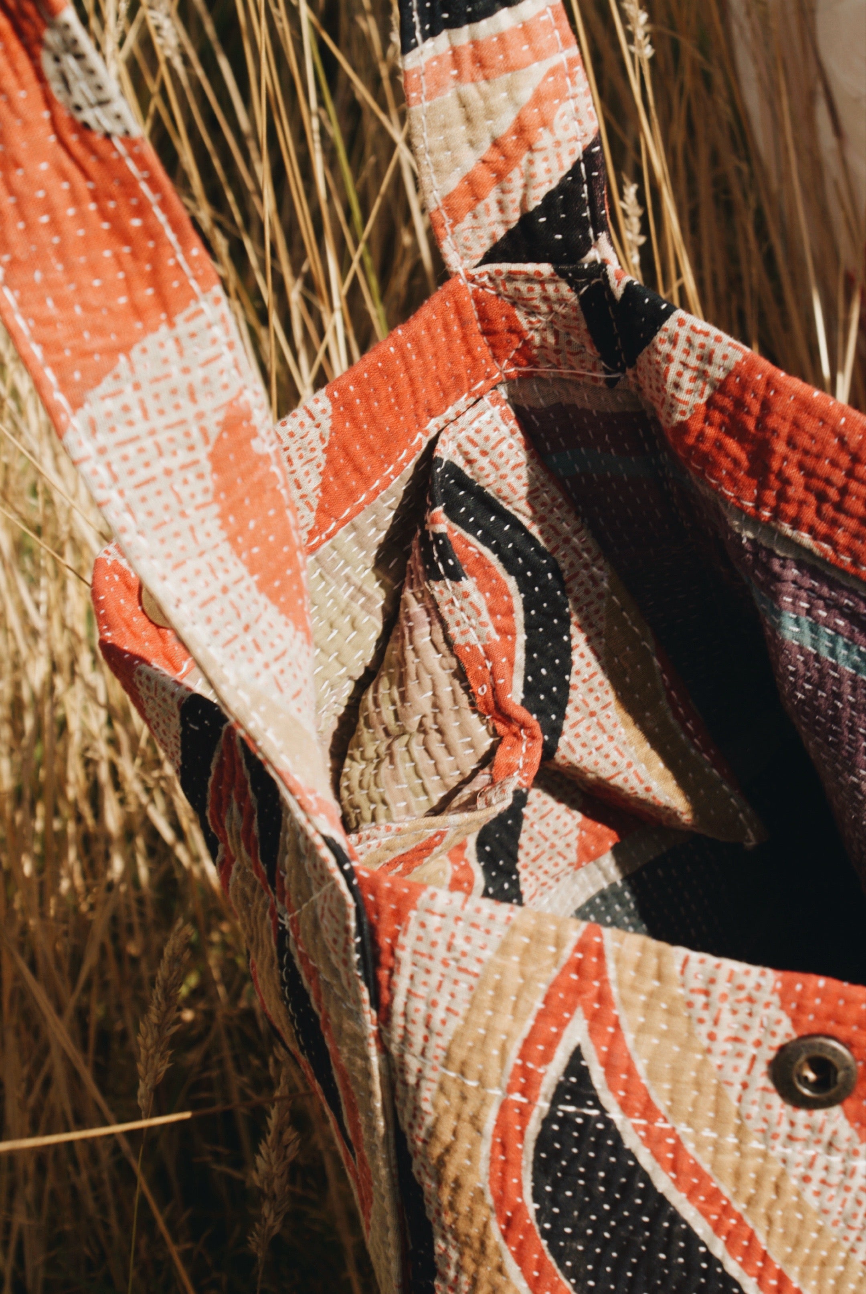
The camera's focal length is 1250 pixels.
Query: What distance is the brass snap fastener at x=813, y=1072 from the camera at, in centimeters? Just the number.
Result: 26.5
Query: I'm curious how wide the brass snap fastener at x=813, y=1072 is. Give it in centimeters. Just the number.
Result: 1.8
